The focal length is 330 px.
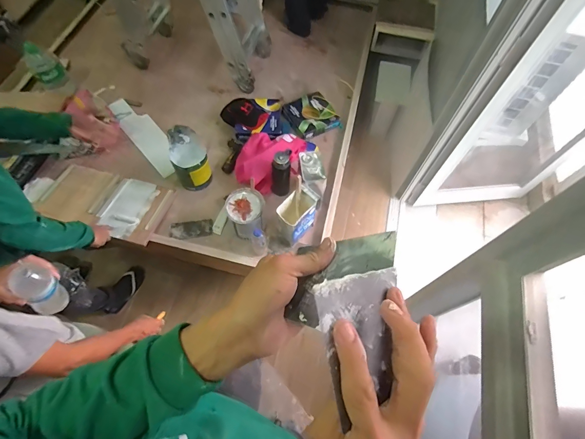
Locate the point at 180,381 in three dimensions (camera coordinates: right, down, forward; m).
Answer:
(-0.095, 0.138, 0.281)

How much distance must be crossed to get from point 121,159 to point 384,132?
1.562 metres

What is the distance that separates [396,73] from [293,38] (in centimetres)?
68.9

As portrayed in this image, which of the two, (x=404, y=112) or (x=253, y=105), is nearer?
(x=253, y=105)

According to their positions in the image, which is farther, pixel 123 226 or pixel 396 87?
pixel 396 87

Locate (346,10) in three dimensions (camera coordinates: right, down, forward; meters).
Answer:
(0.349, -1.351, 2.130)

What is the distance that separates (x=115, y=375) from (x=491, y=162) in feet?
6.575

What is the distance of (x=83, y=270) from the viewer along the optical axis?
1.764 m

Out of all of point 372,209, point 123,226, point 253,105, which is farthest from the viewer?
point 372,209

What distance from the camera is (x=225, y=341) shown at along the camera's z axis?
28.1cm

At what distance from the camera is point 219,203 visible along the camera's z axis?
161.7 centimetres

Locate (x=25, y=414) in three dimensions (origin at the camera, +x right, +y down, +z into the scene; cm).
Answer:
(-22.9, 16.7, 28.4)

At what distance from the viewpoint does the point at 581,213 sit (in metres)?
0.556

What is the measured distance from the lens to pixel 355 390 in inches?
8.13

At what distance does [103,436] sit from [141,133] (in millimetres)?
1624

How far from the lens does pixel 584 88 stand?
1987mm

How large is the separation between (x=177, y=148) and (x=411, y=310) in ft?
3.891

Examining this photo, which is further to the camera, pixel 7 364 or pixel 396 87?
pixel 396 87

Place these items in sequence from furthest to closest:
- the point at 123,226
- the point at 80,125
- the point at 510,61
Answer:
the point at 123,226
the point at 510,61
the point at 80,125

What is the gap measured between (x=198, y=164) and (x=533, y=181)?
5.974 ft

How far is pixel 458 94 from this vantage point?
1308 millimetres

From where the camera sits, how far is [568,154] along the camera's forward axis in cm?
164.4

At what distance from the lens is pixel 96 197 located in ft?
5.011
